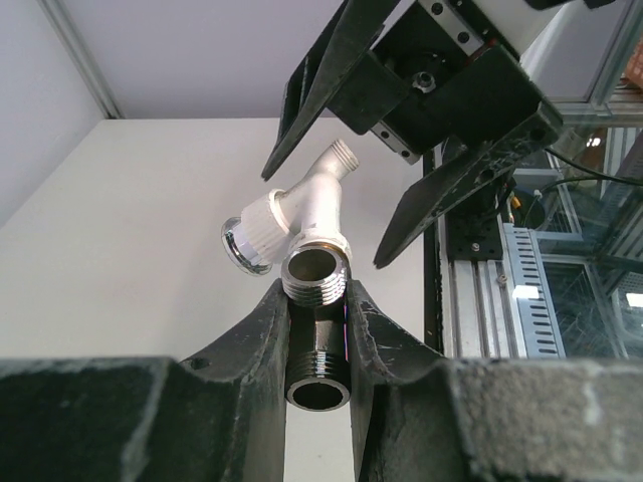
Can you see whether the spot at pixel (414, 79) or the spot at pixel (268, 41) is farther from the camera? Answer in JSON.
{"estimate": "spot at pixel (268, 41)"}
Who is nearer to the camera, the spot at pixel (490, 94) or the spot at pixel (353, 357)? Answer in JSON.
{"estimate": "spot at pixel (353, 357)"}
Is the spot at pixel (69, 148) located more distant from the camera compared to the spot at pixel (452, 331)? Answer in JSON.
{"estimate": true}
